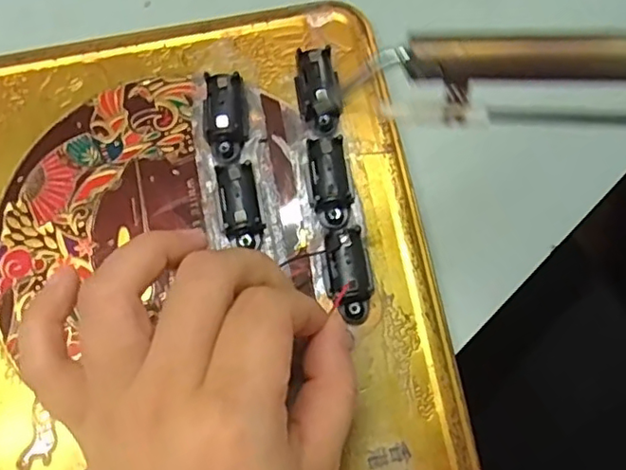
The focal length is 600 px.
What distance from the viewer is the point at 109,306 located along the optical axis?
0.524ft

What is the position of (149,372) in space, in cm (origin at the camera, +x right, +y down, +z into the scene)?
(-4.3, 3.6, 15.9)

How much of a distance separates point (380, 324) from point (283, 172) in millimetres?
73

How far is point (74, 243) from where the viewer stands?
0.239 meters

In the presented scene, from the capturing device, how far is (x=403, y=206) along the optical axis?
0.803 ft

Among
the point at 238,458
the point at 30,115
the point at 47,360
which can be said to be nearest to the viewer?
the point at 238,458

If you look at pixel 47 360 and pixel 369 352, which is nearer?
pixel 47 360

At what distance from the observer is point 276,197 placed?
0.243 m

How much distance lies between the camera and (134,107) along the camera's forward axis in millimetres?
254

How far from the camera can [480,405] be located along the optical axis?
0.421 m

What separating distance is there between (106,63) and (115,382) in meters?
0.155

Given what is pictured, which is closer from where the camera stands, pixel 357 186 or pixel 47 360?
pixel 47 360

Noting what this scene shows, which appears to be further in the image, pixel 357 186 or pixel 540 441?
pixel 540 441

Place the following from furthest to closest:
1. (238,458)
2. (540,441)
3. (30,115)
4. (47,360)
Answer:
(540,441) → (30,115) → (47,360) → (238,458)

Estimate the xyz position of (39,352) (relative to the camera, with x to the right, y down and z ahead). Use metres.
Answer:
(-0.077, 0.033, 0.169)

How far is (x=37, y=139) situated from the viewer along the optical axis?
0.818 ft

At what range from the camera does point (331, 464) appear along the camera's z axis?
181 millimetres

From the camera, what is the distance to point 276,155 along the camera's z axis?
9.78 inches

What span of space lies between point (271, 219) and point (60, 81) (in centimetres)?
11.0

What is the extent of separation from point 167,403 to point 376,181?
12.9cm

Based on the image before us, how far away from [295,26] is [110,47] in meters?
0.081

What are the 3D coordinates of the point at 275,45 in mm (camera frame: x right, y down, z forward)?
(-16, -82, 262)

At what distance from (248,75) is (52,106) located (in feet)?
0.272
